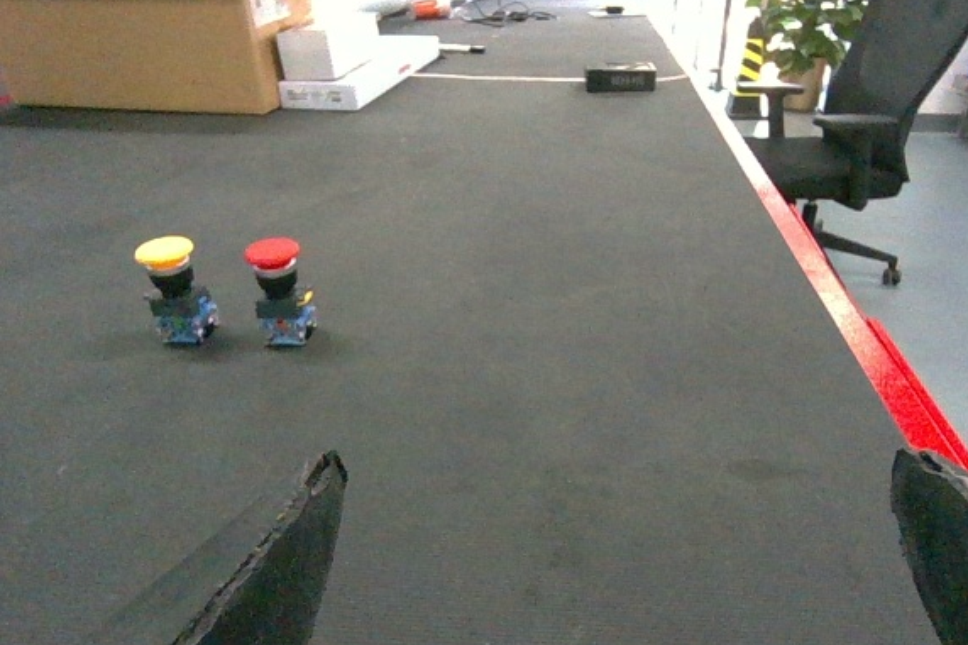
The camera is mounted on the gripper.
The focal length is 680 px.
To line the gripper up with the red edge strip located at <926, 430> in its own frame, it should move 9.3 inches to the right and 8.6 inches down.
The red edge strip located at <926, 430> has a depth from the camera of 18.0 inches.
